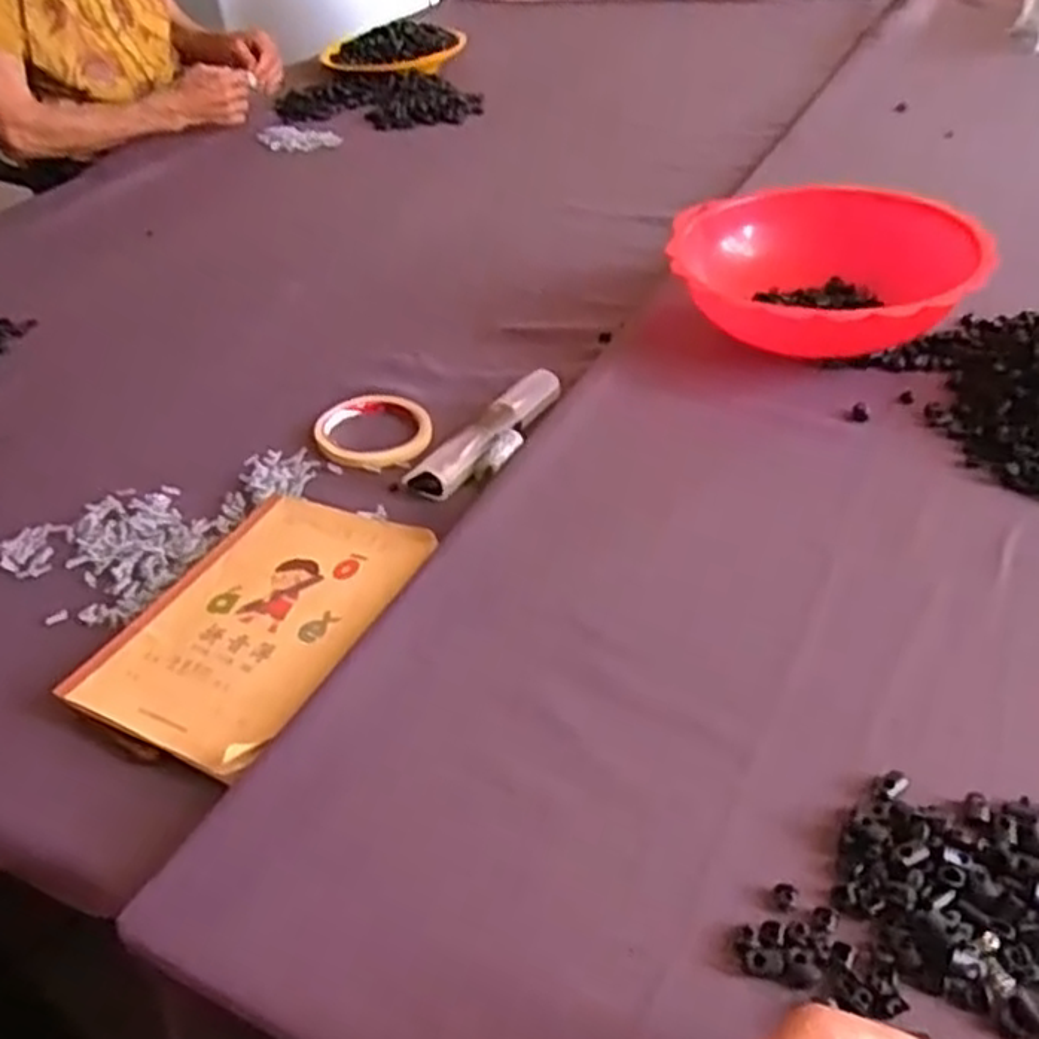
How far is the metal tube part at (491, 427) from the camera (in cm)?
73.9
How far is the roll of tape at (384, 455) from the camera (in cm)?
77.8
